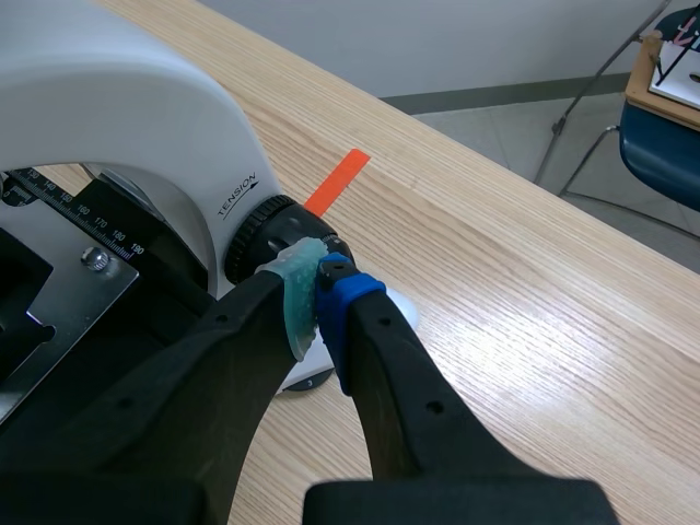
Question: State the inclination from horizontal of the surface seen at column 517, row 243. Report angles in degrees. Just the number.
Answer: 0

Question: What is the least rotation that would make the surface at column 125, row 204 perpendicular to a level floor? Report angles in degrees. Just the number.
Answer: 60

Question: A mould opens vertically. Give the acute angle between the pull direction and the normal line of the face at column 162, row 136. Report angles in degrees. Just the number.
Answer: 85

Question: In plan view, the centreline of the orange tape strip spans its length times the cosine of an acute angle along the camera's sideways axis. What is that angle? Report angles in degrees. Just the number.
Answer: 55

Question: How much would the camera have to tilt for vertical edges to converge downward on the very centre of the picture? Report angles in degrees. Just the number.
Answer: 22

